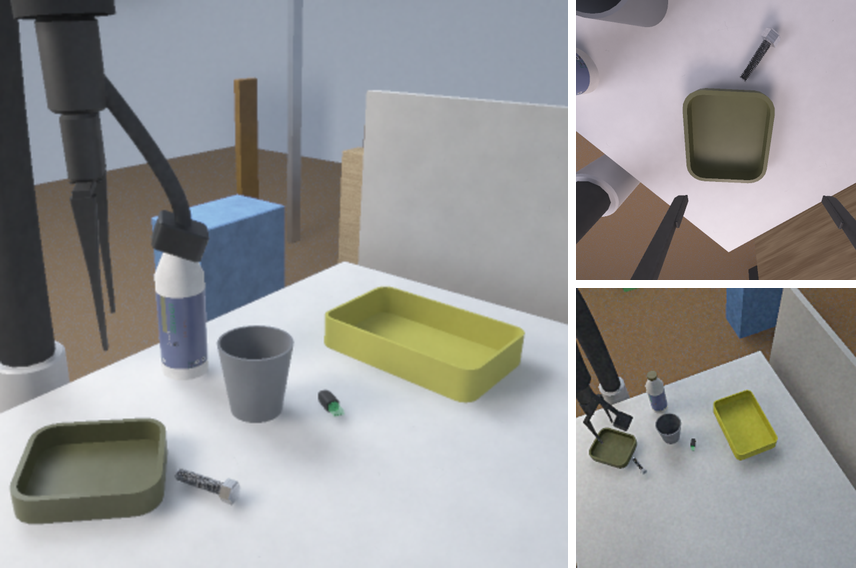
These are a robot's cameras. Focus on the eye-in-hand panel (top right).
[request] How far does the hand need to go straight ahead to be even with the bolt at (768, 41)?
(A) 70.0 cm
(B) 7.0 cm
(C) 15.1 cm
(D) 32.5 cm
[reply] C
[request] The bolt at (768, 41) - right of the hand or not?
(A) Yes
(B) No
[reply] A
